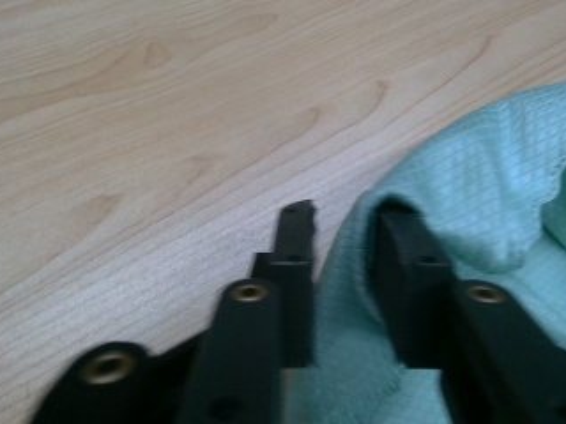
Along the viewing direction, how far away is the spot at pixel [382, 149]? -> 15.0 cm
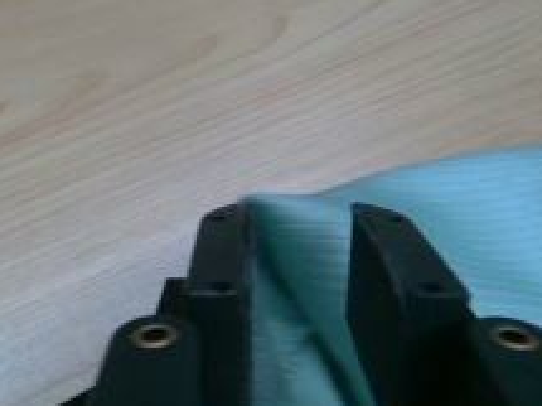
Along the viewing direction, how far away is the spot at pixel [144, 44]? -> 20.9 cm
